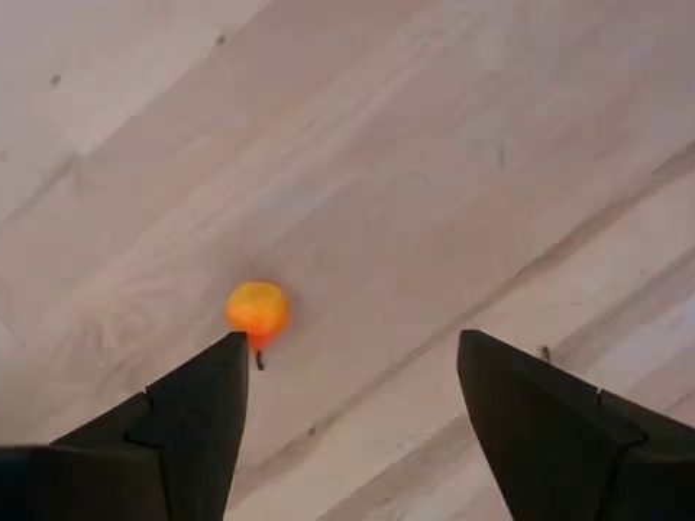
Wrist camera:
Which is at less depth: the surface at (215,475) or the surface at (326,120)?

surface at (215,475)

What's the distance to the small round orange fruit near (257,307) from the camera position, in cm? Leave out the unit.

22.1

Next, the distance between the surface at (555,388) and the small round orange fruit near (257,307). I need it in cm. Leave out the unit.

16.3

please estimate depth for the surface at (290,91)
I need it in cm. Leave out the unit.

23.3

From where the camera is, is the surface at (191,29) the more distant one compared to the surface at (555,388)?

Yes.

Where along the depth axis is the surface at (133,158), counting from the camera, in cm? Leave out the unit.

22.8

